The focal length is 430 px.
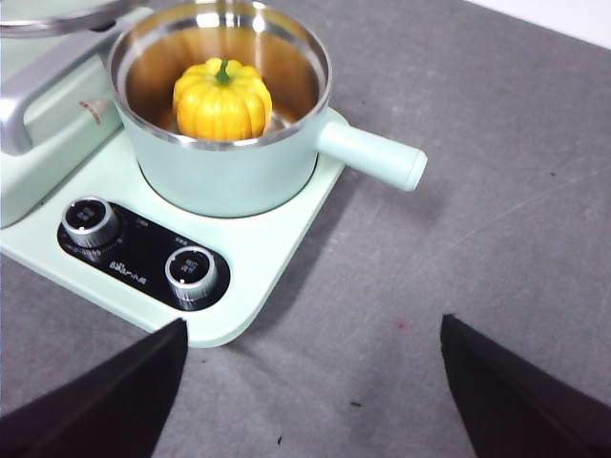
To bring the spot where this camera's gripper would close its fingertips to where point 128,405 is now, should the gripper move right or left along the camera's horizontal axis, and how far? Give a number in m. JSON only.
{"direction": "left", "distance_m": 0.040}

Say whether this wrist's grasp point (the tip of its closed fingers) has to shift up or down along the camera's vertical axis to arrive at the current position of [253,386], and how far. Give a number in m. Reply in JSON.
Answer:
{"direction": "down", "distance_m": 0.092}

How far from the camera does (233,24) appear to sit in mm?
351

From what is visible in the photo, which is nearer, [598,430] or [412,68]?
[598,430]

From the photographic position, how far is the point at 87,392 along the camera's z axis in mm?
82

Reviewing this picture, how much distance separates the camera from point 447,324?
0.379 feet

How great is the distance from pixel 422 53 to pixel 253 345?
17.26 inches

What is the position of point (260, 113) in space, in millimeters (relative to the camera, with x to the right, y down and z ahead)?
(-44, -94, 355)

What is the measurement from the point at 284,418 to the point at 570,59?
0.60 metres

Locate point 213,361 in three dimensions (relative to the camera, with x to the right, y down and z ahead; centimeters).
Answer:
(-7.8, 10.4, 33.6)

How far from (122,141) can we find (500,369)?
359 millimetres

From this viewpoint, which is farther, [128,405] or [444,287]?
[444,287]

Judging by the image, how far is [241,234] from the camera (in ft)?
1.10

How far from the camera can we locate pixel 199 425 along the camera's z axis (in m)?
0.31

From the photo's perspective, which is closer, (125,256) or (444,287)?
(125,256)

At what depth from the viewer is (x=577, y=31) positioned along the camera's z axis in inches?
24.46

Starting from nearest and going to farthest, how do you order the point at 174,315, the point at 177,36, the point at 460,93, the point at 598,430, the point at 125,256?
the point at 598,430 < the point at 174,315 < the point at 125,256 < the point at 177,36 < the point at 460,93

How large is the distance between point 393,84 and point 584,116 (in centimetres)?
24.0

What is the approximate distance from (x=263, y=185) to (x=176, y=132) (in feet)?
0.34

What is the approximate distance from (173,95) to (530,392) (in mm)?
347

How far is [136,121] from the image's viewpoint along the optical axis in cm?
27.4

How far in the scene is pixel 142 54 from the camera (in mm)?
322

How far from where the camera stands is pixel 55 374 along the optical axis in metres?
0.32

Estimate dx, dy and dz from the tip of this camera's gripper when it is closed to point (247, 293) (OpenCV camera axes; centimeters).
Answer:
(-4.8, 1.8, 18.6)

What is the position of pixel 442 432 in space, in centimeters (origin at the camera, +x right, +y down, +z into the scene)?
(9.8, 15.5, 32.6)

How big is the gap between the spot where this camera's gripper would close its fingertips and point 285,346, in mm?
236

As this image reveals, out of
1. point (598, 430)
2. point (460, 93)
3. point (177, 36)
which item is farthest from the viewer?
point (460, 93)
